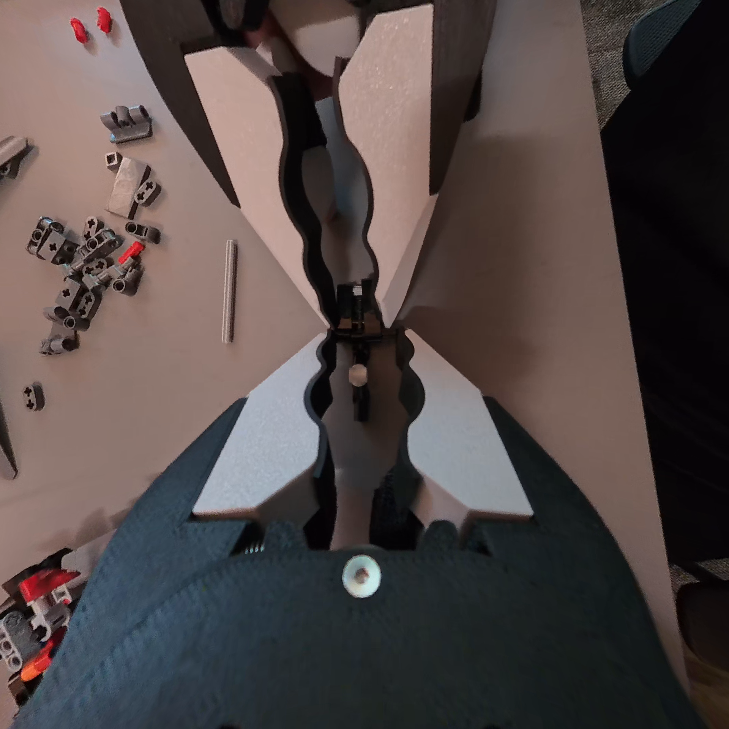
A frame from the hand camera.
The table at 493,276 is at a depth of 15.5 centimeters.
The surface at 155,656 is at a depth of 4.1 centimeters.
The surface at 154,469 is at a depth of 17.0 centimeters.
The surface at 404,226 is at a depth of 10.5 centimeters.
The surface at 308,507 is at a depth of 7.2 centimeters.
